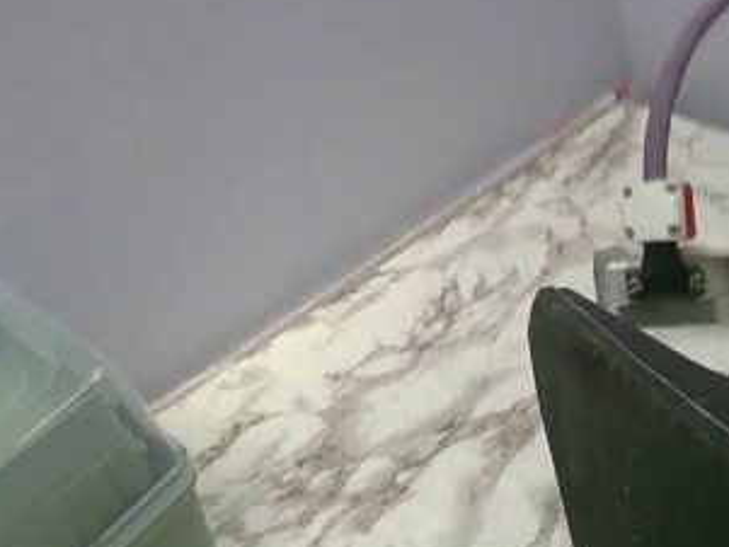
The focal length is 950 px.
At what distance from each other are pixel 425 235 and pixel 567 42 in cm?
26.0

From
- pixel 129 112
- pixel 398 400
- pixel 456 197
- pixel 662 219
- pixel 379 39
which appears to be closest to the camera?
pixel 662 219

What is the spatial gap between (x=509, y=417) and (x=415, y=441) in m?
0.07

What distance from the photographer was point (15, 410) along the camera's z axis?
1.855 feet

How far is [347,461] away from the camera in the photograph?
74.8cm

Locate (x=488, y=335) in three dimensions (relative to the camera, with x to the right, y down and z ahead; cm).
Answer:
(10.2, 5.0, 81.6)

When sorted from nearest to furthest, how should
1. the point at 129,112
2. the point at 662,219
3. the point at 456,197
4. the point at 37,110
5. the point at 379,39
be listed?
the point at 662,219 < the point at 37,110 < the point at 129,112 < the point at 379,39 < the point at 456,197

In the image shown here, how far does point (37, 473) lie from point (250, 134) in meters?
0.35

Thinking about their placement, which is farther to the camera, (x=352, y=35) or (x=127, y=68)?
(x=352, y=35)

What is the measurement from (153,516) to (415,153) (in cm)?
45.7

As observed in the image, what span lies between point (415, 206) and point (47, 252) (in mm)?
374

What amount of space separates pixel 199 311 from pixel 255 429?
0.12 meters

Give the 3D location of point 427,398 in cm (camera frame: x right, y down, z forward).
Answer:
(4.9, 9.8, 77.6)

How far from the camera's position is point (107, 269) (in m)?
0.78

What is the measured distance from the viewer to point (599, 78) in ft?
3.43

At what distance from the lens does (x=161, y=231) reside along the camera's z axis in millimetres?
792

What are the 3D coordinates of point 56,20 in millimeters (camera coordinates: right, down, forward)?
(-225, -185, 666)

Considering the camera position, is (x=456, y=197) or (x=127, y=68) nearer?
(x=127, y=68)

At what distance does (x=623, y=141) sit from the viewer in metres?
0.98

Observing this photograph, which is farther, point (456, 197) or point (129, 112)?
point (456, 197)

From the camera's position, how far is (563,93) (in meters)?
1.02

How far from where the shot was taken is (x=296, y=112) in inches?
32.42

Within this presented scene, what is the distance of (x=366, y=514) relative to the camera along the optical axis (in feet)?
2.32
